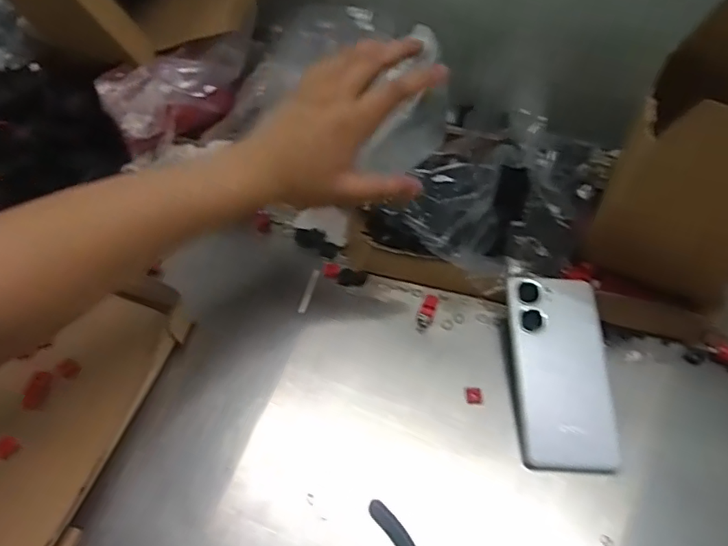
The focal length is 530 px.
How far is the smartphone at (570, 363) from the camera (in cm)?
43.8
